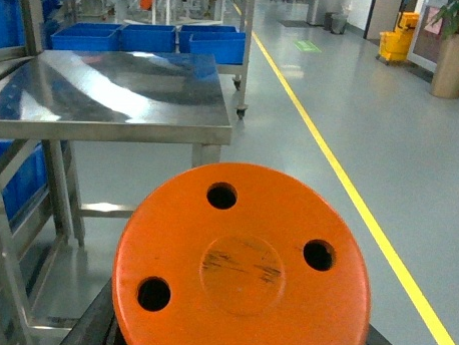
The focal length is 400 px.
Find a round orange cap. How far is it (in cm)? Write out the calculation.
Position in the image: (241, 285)
Edges: (113, 291), (369, 291)
Size in the image = 369 - 113 = 256 px
Real size: about 4.4 cm
Distance = focal length * real size / size in the image = 400 * 4.4 / 256 = 6.9 cm
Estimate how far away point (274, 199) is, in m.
0.070
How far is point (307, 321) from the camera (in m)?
0.066
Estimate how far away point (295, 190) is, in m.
0.071
